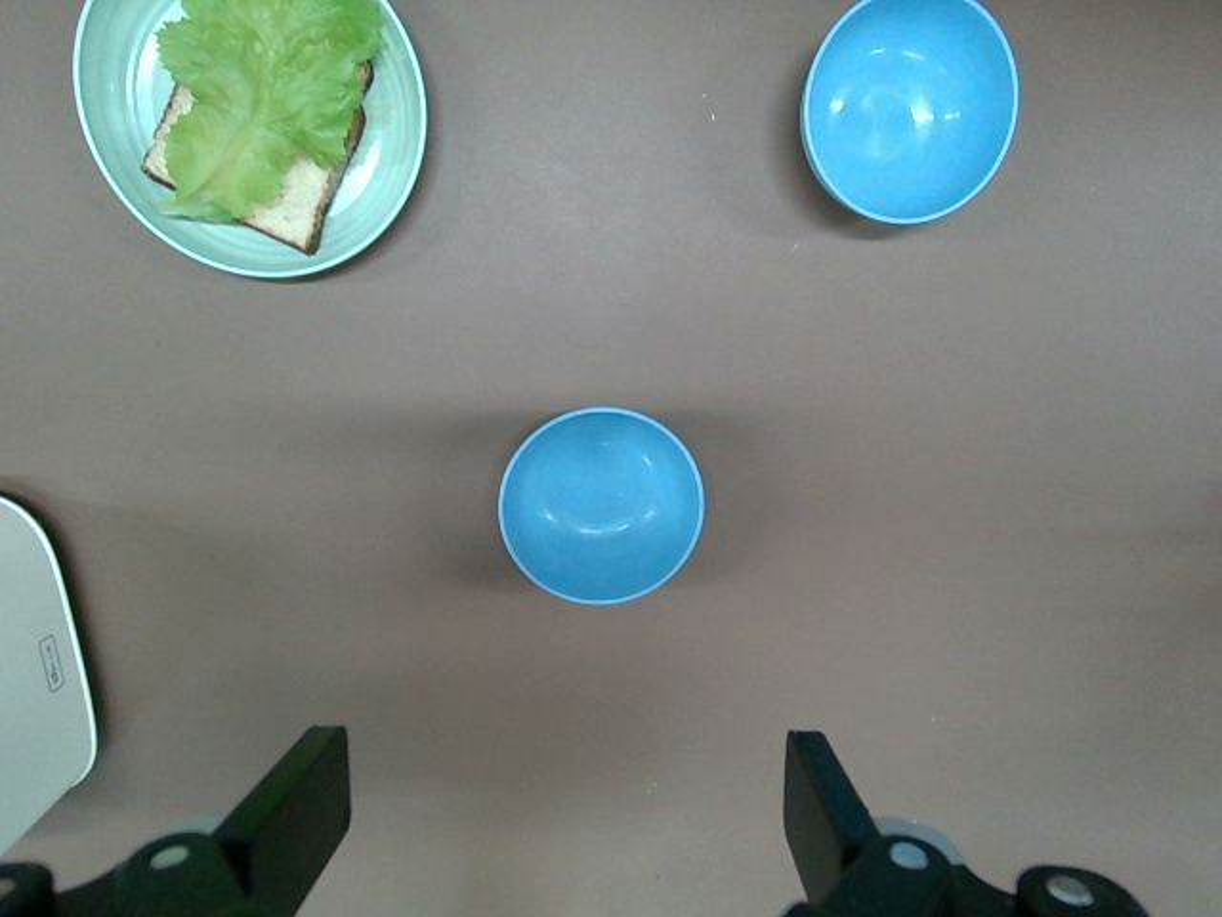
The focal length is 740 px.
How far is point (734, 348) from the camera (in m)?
0.517
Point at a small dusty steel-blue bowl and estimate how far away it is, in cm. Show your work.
Position in the image: (600, 507)
Edge pixels: (499, 506), (705, 506)
Size in pixels = 705 − 499 = 206 px
True size ≈ 13.6 cm
Distance from the camera = focal length × true size ÷ size in pixels = 740 × 13.6 ÷ 206 = 48.9 cm
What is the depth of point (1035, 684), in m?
0.606
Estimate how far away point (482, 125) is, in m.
0.469
